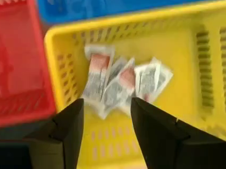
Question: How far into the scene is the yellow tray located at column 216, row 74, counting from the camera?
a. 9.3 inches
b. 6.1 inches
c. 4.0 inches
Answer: b

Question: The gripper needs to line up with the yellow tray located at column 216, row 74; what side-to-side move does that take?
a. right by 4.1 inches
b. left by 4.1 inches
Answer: a

